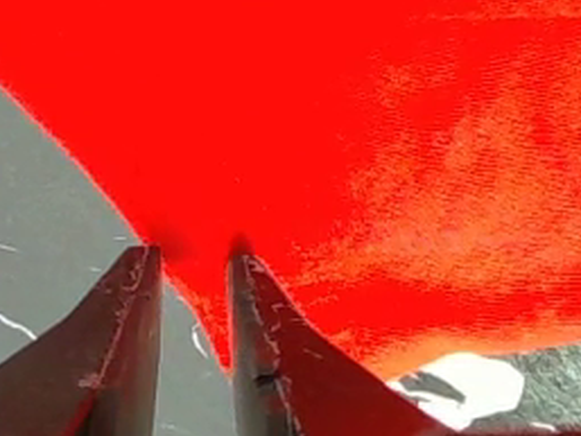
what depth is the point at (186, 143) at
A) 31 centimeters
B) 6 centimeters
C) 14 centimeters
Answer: C) 14 centimeters
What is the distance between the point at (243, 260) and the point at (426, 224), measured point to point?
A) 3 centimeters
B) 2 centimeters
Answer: A) 3 centimeters
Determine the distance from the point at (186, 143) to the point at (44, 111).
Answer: 2 centimeters
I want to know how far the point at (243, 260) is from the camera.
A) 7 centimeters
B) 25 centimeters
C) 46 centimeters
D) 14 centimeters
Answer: D) 14 centimeters
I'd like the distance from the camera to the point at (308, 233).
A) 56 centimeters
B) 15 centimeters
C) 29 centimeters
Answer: B) 15 centimeters
